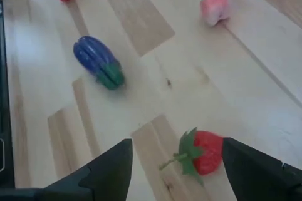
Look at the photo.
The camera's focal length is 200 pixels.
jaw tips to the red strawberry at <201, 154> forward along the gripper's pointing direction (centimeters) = 2.7
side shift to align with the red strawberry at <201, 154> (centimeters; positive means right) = 1.9
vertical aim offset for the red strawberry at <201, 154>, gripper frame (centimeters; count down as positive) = 2.3
